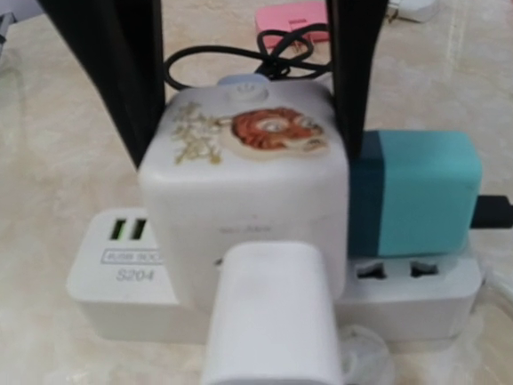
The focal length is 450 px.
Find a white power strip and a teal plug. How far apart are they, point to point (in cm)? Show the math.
White power strip: pixel (407, 300), depth: about 14.8 cm
Teal plug: pixel (413, 180), depth: about 13.5 cm
Offset across the image: about 4.2 cm
Depth offset = 14.8 - 13.5 = 1.3 cm
Total distance = sqrt(offset across the image^2 + depth offset^2) = sqrt(4.2^2 + 1.3^2) = 4.4 cm
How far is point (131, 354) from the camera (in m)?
0.17
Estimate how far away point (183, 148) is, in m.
0.12
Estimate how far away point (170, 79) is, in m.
0.31
